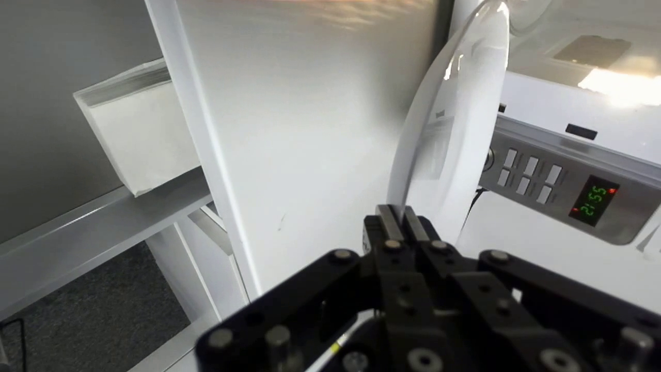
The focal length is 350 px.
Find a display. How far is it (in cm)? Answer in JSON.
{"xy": [600, 189], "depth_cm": 33.7}
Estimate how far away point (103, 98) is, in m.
0.34
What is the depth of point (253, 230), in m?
0.33
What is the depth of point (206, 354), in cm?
7.9
